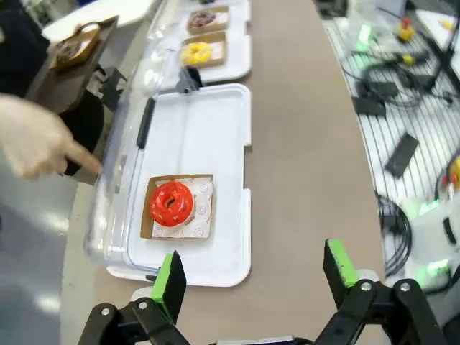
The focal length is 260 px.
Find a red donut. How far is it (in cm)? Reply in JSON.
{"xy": [171, 201], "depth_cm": 51.7}
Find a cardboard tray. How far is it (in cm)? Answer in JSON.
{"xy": [210, 28], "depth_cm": 74.7}
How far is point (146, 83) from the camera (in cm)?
43.3
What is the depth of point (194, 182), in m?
0.531
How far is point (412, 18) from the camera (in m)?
1.870
